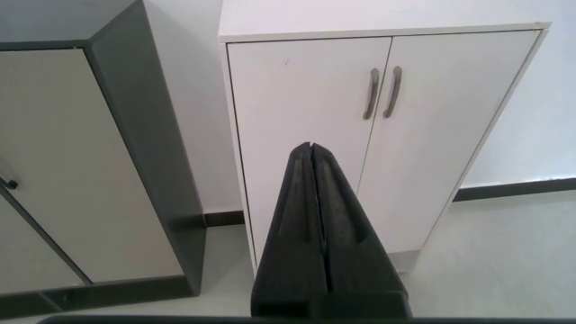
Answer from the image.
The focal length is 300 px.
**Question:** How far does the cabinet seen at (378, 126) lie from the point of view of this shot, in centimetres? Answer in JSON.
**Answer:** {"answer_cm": 51.9}

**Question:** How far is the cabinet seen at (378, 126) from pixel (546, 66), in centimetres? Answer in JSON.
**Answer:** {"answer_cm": 65.9}

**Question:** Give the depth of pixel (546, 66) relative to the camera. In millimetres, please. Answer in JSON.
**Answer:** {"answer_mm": 817}

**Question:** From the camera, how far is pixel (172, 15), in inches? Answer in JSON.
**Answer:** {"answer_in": 23.7}

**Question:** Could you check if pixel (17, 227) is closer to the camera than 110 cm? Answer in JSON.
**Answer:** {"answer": true}

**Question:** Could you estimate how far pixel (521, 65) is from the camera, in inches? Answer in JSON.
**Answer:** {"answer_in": 18.6}

